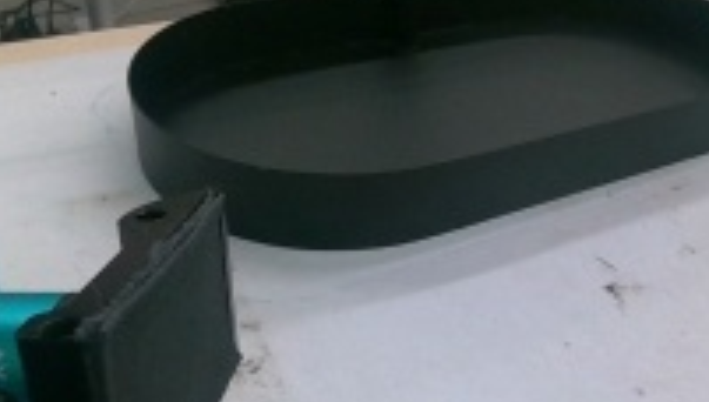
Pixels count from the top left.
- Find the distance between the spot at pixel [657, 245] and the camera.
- approx. 26.4 centimeters
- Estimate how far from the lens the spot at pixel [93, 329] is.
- approx. 7.2 centimeters
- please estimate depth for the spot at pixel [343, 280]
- approx. 24.6 centimeters
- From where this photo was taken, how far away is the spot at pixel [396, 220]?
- approx. 25.4 centimeters
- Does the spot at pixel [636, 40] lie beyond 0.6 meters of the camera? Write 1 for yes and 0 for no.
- 0
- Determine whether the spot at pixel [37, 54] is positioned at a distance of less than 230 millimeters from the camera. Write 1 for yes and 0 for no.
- 0
